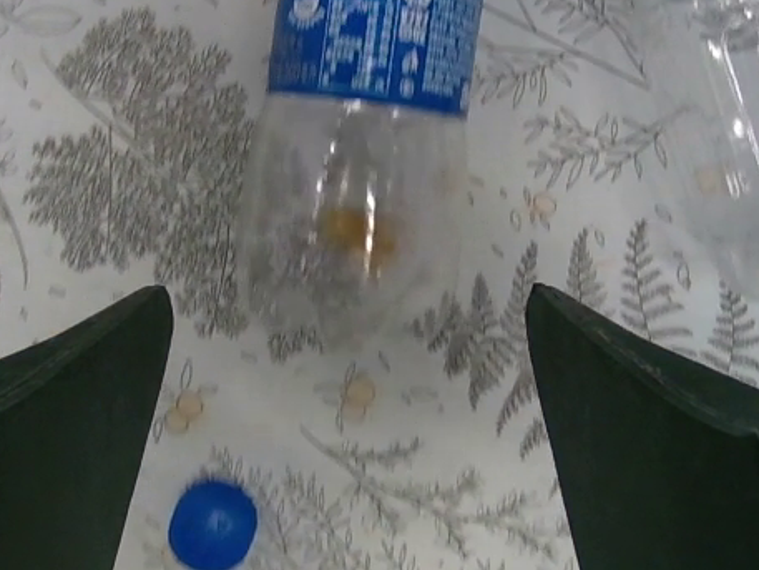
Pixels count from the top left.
If I crop the image to keep only what lies left of the gripper, will the blue cap at (215, 514) still be in the crop?
Yes.

Trimming the picture from its right side, which would disappear sooner: the blue cap at (215, 514) or the bottle at (356, 170)?
The bottle.

